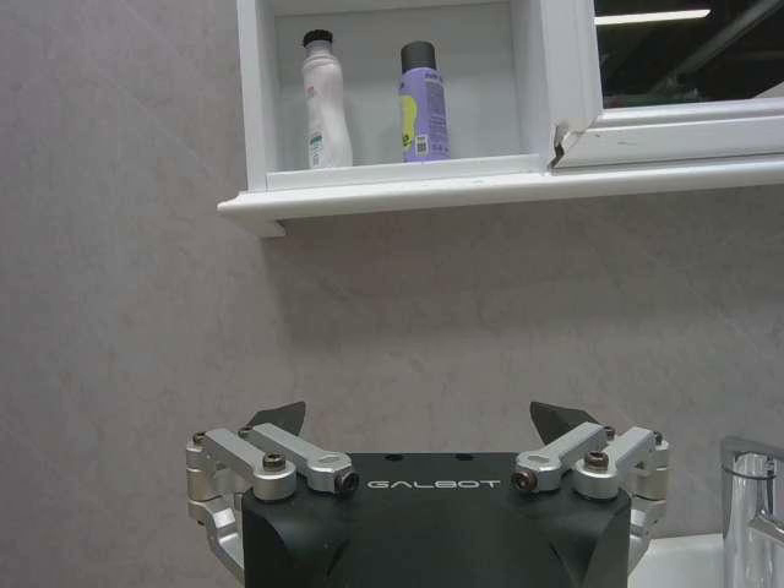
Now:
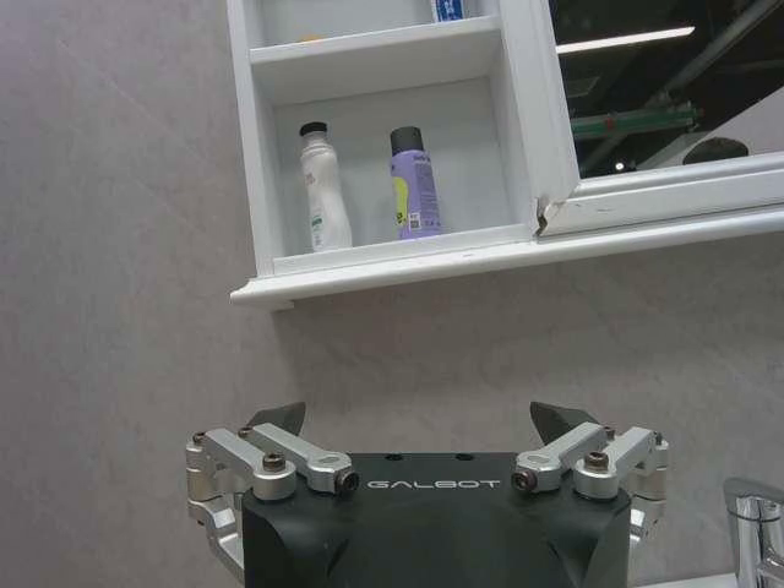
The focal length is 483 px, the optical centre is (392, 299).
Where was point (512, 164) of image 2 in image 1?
[529, 94]
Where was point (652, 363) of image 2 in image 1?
[656, 318]
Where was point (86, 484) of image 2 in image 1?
[55, 408]
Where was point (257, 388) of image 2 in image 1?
[242, 319]
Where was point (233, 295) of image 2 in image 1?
[221, 206]
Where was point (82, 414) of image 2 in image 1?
[53, 335]
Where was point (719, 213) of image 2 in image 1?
[746, 156]
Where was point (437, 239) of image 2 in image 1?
[445, 164]
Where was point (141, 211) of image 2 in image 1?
[125, 121]
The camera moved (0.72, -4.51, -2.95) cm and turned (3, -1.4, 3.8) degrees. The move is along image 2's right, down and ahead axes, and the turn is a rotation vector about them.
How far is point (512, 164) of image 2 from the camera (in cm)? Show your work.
Same point in image 1: (529, 94)
Lens distortion: small
Corrected for the turn = (529, 94) rotated by (-3, 1.4, -3.8) degrees = (526, 113)
Shift in y = 113 - 164 = -51 px
Pixels from centre = 113 - 299 = -186 px
Depth = (focal length × move down - pixels from centre × move ahead) / shift = (483 × (-4.51) - (-186) × (-2.95)) / (-51) = (-2178.33 - 548.7) / (-51) = -2727.03 / (-51) = 53.5 cm
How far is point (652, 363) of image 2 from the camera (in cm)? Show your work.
Same point in image 1: (656, 318)
Lens distortion: small
Corrected for the turn = (656, 318) rotated by (-3, 1.4, -3.8) degrees = (674, 326)
Shift in y = 326 - 363 = -37 px
Pixels from centre = 326 - 299 = 27 px
Depth = (focal length × move down - pixels from centre × move ahead) / shift = (483 × (-4.51) - 27 × (-2.95)) / (-37) = (-2178.33 - (-79.65)) / (-37) = -2098.68 / (-37) = 56.7 cm
